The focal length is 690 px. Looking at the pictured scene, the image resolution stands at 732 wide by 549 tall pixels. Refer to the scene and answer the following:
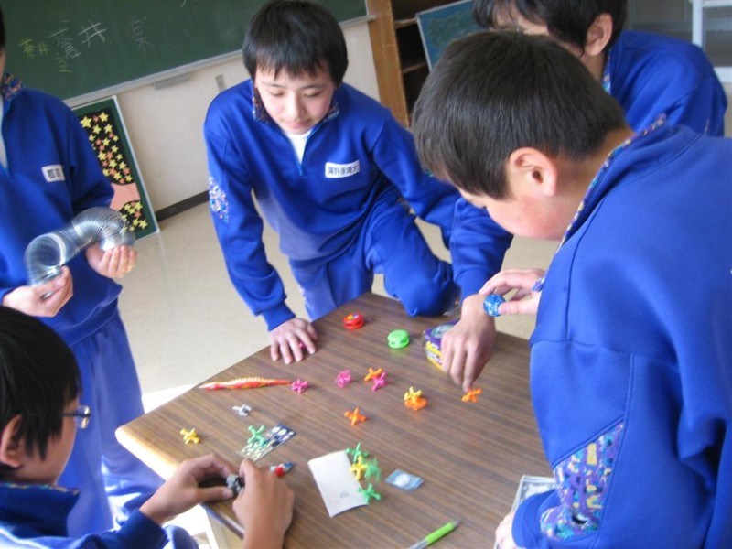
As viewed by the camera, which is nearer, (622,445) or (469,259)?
(622,445)

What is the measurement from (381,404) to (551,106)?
0.60 m

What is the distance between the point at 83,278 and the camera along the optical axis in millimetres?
1631

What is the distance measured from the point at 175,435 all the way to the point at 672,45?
1.22 m

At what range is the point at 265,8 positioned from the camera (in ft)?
5.25

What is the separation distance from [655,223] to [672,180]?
57 mm

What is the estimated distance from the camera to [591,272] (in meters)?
0.65

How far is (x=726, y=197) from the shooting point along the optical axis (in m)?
0.67

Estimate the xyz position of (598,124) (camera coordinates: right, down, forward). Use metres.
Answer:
(0.25, -0.16, 0.74)

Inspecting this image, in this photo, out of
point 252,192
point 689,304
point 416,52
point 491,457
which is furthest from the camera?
point 416,52

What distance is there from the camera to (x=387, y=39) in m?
5.07

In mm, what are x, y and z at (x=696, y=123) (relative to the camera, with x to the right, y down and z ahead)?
(645, -295, 1347)

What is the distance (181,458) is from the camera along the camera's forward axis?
1121mm

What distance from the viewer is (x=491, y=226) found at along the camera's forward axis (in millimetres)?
1463

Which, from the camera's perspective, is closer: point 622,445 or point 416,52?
point 622,445

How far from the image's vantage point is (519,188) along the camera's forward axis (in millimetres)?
765

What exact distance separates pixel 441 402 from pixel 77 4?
345 centimetres

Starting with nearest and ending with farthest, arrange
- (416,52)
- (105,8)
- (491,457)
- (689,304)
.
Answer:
(689,304) → (491,457) → (105,8) → (416,52)

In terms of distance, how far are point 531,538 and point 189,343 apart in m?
2.41

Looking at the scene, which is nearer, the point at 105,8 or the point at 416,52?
the point at 105,8

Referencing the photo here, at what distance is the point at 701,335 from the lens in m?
0.61

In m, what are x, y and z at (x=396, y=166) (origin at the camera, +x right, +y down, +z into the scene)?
(0.08, -0.27, 1.72)

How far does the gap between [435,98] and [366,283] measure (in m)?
1.19
